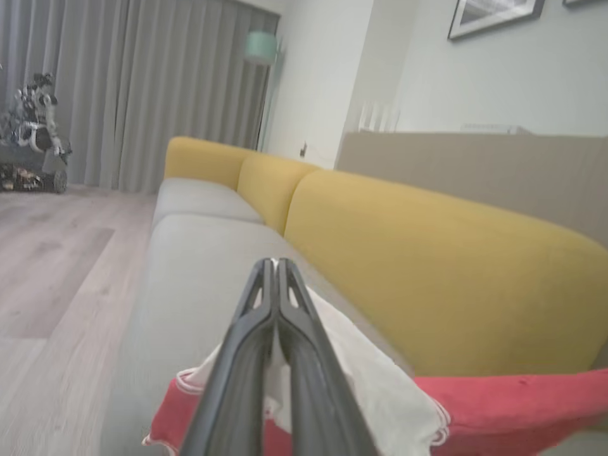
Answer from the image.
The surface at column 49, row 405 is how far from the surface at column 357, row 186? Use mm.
1077 mm

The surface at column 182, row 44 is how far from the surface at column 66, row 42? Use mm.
1049 mm

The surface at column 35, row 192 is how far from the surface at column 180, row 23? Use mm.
2092 mm

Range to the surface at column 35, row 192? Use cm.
231.8 cm

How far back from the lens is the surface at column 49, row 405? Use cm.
65.7 cm

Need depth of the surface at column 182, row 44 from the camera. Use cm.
301.6 cm

